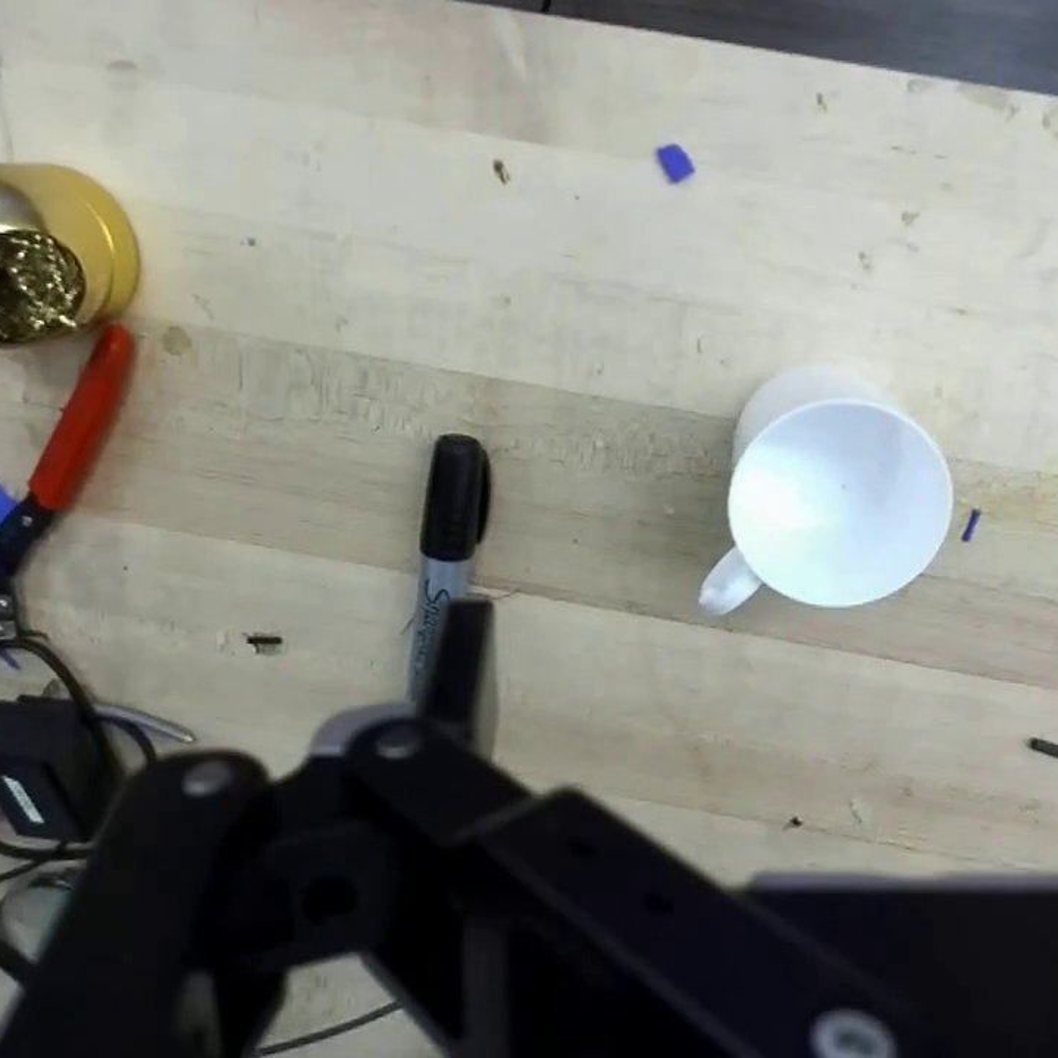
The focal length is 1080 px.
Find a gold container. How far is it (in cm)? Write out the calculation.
Position in the image: (15, 240)
Edges: (9, 164), (20, 344)
Size in the image = sqrt((20 - 9)^2 + (344 - 164)^2) = 180 px
Actual size: about 6.4 cm
Distance from the camera = focal length * actual size / size in the image = 1080 * 6.4 / 180 = 38.4 cm
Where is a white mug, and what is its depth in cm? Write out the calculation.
Position in the image: (838, 509)
Edges: (730, 483), (947, 530)
Size in the image = sqrt((947 - 730)^2 + (530 - 483)^2) = 222 px
Actual size: about 7.3 cm
Distance from the camera = focal length * actual size / size in the image = 1080 * 7.3 / 222 = 35.5 cm
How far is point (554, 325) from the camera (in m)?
0.429
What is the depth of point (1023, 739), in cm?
47.0
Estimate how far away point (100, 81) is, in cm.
41.4
